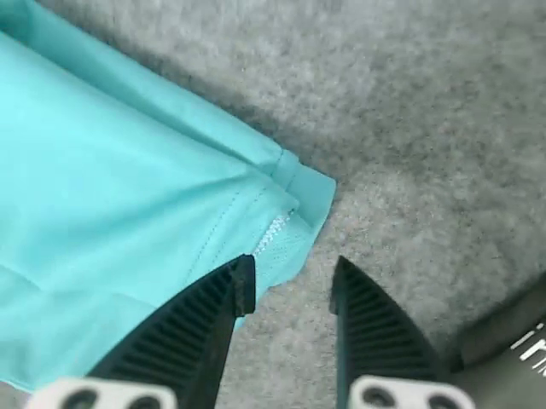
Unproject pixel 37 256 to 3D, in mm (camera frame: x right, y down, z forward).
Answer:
(-103, 22, 163)

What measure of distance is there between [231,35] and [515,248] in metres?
0.157

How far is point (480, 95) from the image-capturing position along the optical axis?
0.503 ft

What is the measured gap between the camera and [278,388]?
215mm

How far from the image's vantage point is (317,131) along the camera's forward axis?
0.160 meters

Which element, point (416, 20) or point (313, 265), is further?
point (313, 265)

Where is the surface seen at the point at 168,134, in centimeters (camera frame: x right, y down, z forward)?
(-4.2, -2.6, 14.2)

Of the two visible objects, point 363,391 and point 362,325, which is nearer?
point 363,391

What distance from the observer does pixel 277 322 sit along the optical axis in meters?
0.198

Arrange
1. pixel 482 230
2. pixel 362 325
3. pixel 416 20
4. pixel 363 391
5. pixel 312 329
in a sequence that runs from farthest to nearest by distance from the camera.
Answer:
1. pixel 312 329
2. pixel 482 230
3. pixel 416 20
4. pixel 362 325
5. pixel 363 391

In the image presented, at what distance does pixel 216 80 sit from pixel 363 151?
67mm

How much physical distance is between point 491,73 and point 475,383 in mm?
139

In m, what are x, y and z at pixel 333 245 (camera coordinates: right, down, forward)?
(0.025, 0.019, 0.180)

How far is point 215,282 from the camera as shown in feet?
0.375

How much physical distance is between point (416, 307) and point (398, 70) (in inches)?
4.50

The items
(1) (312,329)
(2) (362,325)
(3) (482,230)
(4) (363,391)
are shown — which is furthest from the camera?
(1) (312,329)

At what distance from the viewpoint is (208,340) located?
9.3 cm

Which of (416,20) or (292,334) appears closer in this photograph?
(416,20)

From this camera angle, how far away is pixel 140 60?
149 millimetres

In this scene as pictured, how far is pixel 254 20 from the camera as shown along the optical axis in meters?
0.144

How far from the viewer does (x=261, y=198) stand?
0.145 metres

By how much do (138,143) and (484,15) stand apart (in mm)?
135

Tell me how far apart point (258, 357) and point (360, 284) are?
115 millimetres
